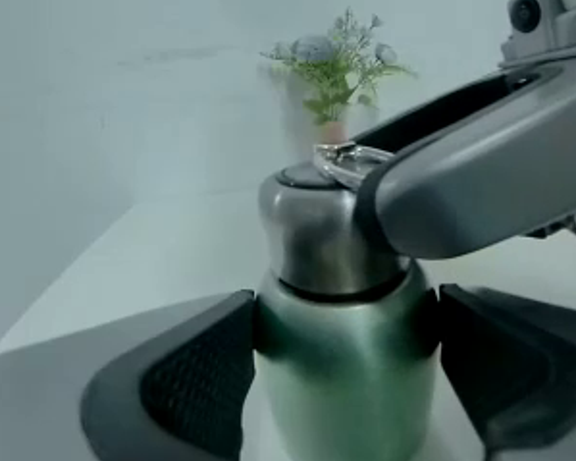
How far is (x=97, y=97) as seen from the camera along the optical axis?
493mm

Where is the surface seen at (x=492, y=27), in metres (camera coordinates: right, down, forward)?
(0.522, -0.498, 0.507)

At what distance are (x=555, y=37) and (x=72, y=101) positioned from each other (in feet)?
2.325

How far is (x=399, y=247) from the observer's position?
67 mm

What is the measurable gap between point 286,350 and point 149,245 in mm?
348

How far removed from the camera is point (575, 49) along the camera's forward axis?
2.41 inches

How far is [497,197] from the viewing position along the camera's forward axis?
0.177 feet

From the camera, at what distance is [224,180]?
1.932 ft

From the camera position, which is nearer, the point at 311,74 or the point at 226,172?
the point at 311,74

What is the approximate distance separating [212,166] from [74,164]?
29.3cm

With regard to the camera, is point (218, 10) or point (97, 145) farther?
point (97, 145)

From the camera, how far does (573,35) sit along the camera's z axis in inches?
2.43

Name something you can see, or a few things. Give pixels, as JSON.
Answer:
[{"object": "bottle", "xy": [343, 421]}]

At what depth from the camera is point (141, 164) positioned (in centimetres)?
55.6

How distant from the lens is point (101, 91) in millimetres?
489

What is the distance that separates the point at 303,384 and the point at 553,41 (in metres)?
0.178

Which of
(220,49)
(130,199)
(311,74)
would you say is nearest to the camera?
(311,74)

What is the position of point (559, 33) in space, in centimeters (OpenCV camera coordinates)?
(11.0, -7.3, 6.8)
